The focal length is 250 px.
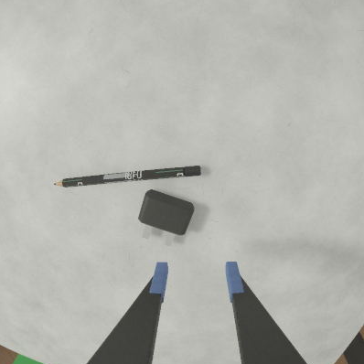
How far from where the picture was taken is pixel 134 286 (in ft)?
0.857

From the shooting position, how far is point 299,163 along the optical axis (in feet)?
0.680

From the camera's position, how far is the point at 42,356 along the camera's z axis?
0.342 metres

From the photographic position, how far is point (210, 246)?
0.238 meters

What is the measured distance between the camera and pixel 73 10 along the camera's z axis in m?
0.178

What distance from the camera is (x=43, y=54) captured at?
0.192 m

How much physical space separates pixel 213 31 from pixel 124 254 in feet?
0.739

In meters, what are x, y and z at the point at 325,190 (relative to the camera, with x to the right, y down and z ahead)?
(0.137, 0.008, 0.213)

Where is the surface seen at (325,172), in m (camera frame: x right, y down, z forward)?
(0.132, -0.009, 0.208)

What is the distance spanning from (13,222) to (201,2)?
30.1 centimetres

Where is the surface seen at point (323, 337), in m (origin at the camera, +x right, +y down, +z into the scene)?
(0.205, 0.225, 0.277)

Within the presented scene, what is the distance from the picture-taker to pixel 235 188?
21.9cm

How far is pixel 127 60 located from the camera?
19.1 cm

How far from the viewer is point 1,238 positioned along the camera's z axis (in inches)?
10.21
